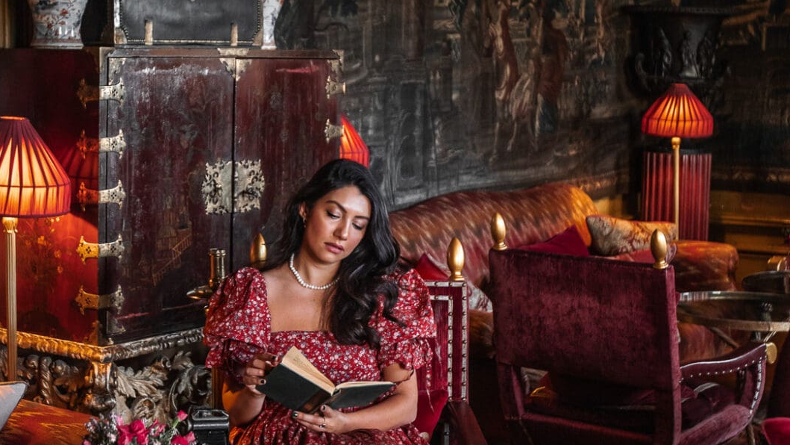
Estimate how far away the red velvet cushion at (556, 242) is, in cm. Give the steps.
Opposite edges: (518, 248), (589, 253)
Physical size ≈ 39.5 cm
Size in the image = √((589 − 518)² + (253 − 248)²) = 71 px
Focal length ≈ 1330 px
Distance from the camera = focal length × physical size ÷ size in the image = 1330 × 39.5 ÷ 71 = 739.9 cm
